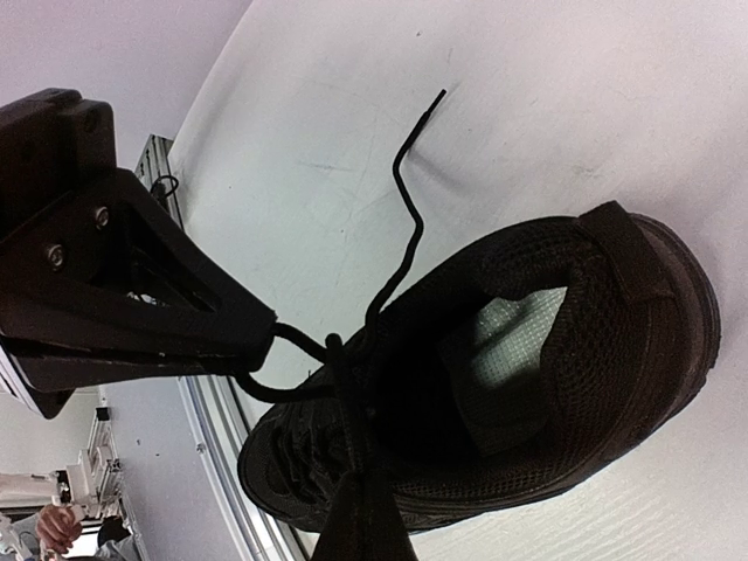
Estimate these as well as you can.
Question: Before approaching the shoe at column 559, row 338, how far must I move horizontally and vertically to be lined up in mm? Don't use digits.
Answer: Thirty-four millimetres right, then forty-eight millimetres up

